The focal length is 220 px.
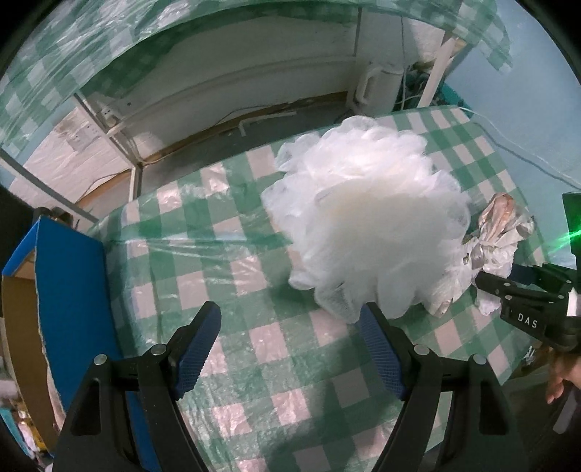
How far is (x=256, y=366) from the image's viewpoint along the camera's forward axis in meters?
0.185

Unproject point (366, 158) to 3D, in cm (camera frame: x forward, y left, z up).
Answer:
(12.5, -4.8, 5.3)

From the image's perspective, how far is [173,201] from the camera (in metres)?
0.230

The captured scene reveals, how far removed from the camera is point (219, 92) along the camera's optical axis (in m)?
0.587

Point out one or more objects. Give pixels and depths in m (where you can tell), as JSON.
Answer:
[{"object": "white mesh bath pouf", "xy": [363, 232]}, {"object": "green-checked table", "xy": [203, 251], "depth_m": 0.219}, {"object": "blue box", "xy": [69, 291]}]

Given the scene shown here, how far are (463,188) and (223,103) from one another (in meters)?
0.747

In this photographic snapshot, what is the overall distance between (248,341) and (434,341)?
0.631ft

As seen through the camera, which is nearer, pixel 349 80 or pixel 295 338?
pixel 295 338

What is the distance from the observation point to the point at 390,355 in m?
0.070

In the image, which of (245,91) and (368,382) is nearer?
(368,382)

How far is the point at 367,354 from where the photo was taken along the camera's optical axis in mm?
188

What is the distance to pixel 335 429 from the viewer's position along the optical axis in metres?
0.157

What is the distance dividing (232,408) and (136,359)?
0.152m

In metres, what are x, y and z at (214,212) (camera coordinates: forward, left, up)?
(0.231, 0.081, 0.035)

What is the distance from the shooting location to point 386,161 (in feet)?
0.400

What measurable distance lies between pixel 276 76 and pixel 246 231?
2.172 feet

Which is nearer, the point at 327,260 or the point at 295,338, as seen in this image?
the point at 327,260

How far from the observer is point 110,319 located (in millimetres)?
192
